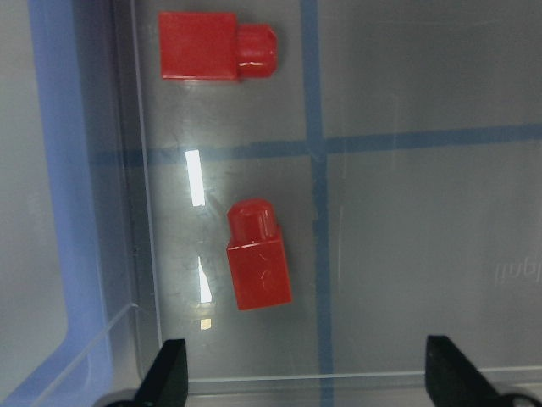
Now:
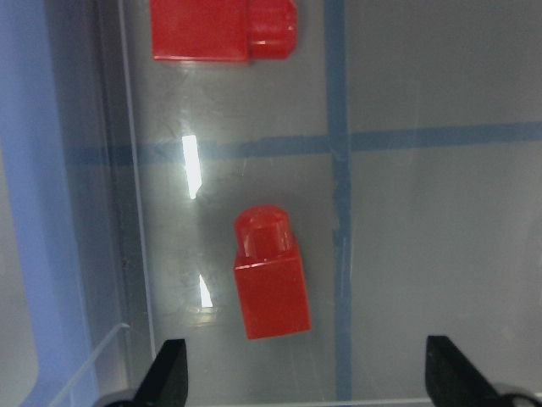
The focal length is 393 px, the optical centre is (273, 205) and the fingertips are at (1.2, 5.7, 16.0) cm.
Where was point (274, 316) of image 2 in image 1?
[260, 289]
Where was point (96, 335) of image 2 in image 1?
[111, 309]
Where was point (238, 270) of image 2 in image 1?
[230, 251]
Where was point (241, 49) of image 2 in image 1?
[231, 70]
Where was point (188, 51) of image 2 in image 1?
[189, 71]
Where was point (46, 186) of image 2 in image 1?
[75, 181]
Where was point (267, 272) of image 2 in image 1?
[254, 252]
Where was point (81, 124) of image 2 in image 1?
[102, 131]
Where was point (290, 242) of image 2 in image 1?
[273, 228]
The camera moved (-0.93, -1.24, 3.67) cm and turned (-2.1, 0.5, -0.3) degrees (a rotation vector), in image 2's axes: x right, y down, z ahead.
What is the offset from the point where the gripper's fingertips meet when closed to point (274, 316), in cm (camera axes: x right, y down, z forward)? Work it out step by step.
In image 1: (260, 289)
Lens distortion: small
Without the rotation = (260, 289) rotated by (2.1, -0.5, 0.3) degrees = (256, 274)
Shift in y = 274 - 316 = -42 px
Pixels from centre = 274 - 205 = 69 px
Depth = (focal length * move down - pixels from centre * move ahead) / shift = (393 * (-1.24) - 69 * 3.67) / (-42) = (-487.32 - 253.23) / (-42) = -740.55 / (-42) = 17.6 cm
Right of the camera = (x - centre x) * depth / focal length = (274 - 273) * 17.6 / 393 = 0.0 cm
Down from the camera = (y - centre y) * depth / focal length = (316 - 205) * 17.6 / 393 = 5.0 cm
From the fingertips = (right, down, depth) - fingertips = (0.0, 5.0, 17.6) - (1.2, 5.7, 16.0) = (-1.2, -0.7, 1.6) cm
Would closing now pinch that exact spot? no
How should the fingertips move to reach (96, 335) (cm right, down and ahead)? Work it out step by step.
In image 1: (111, 309)
Lens distortion: small
Without the rotation = (111, 309) rotated by (2.1, -0.5, 0.3) degrees = (108, 293)
Shift in y = 293 - 335 = -42 px
Pixels from centre = 293 - 205 = 88 px
Depth = (focal length * move down - pixels from centre * move ahead) / shift = (393 * (-1.24) - 88 * 3.67) / (-42) = (-487.32 - 322.96) / (-42) = -810.28 / (-42) = 19.3 cm
Right of the camera = (x - centre x) * depth / focal length = (96 - 273) * 19.3 / 393 = -8.7 cm
Down from the camera = (y - centre y) * depth / focal length = (335 - 205) * 19.3 / 393 = 6.4 cm
From the fingertips = (right, down, depth) - fingertips = (-8.7, 6.4, 19.3) - (1.2, 5.7, 16.0) = (-9.9, 0.7, 3.3) cm
Would closing now pinch that exact spot? no
